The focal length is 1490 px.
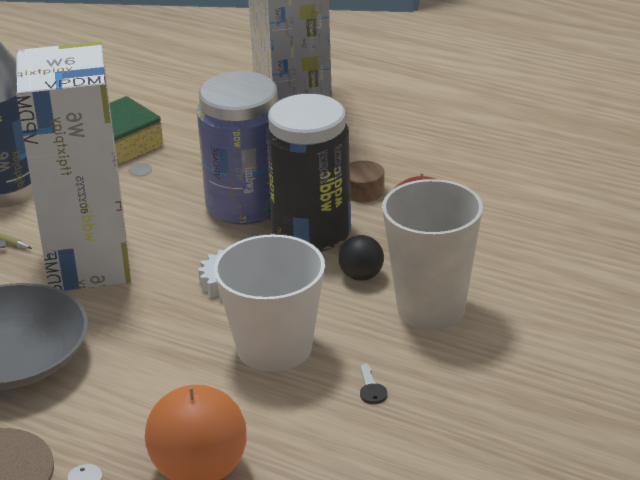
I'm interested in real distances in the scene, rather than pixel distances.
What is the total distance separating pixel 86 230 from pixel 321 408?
267mm

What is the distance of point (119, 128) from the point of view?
146.4 centimetres

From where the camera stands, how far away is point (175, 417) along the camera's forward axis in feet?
3.48

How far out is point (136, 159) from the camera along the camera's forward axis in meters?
1.48

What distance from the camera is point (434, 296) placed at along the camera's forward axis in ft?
3.98

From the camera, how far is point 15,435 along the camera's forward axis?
1141 millimetres

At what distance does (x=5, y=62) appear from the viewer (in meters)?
1.35

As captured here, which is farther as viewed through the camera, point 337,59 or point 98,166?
point 337,59

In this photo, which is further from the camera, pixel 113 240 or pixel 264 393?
pixel 113 240

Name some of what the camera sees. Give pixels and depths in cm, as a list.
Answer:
- jar [236,145]: 132.3 cm
- cylinder [366,181]: 139.0 cm

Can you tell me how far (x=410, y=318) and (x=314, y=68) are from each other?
284 millimetres

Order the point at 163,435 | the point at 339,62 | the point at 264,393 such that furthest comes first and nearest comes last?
the point at 339,62
the point at 264,393
the point at 163,435

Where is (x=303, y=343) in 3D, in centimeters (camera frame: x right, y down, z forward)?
(-1.3, 8.3, 119.3)

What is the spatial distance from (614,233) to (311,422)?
368 millimetres

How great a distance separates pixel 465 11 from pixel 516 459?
75.8cm

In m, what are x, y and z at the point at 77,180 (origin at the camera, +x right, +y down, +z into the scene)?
(-0.202, -0.050, 1.241)

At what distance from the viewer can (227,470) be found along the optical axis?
3.525 feet

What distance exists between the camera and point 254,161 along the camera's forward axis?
133.5 centimetres
